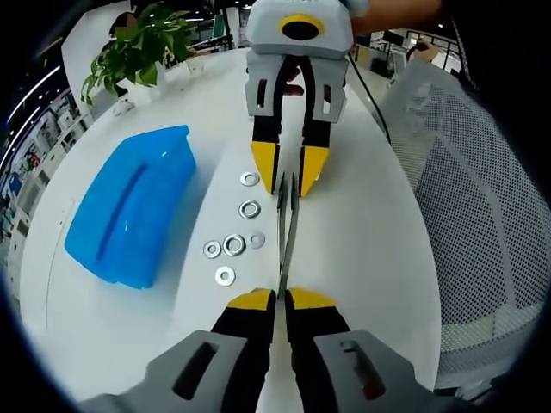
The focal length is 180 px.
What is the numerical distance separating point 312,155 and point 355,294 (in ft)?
0.378

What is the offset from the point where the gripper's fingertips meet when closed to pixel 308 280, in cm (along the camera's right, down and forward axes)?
(1.9, -0.4, 1.2)

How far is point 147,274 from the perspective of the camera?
0.116 meters

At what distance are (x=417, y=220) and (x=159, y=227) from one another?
0.830ft

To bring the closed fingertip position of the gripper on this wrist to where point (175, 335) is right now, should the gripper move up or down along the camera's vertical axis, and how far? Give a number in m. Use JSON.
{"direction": "down", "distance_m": 0.042}

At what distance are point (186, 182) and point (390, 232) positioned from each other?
8.45 inches

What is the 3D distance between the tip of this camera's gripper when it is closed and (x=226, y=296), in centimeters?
4.3

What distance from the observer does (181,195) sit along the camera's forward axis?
17.3cm

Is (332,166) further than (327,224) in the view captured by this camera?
Yes

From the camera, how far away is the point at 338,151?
0.684 ft

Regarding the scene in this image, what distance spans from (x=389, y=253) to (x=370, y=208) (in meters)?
0.048

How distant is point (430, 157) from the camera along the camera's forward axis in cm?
19.2

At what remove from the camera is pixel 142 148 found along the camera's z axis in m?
0.179

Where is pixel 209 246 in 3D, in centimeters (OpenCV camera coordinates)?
(-5.8, 3.2, 14.3)

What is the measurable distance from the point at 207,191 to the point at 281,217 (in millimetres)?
83

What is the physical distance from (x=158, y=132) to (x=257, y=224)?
6.18 inches

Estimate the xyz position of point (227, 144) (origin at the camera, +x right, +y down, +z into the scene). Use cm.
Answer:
(-6.7, -8.4, 22.2)

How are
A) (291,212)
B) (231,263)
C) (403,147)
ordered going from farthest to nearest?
(403,147) > (291,212) > (231,263)

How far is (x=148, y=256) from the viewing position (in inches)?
4.69

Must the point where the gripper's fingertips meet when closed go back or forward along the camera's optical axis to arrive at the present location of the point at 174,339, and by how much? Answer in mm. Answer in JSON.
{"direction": "back", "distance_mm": 19}

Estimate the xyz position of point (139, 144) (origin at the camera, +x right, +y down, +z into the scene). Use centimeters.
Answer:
(-18.0, -8.2, 17.4)

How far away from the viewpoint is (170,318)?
107mm

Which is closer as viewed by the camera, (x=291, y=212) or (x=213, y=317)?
(x=213, y=317)

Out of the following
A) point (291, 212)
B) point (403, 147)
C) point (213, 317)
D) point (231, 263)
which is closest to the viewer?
point (213, 317)

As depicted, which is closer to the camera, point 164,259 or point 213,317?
point 213,317

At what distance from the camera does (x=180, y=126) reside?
0.159 m

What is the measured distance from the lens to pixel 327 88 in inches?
4.73
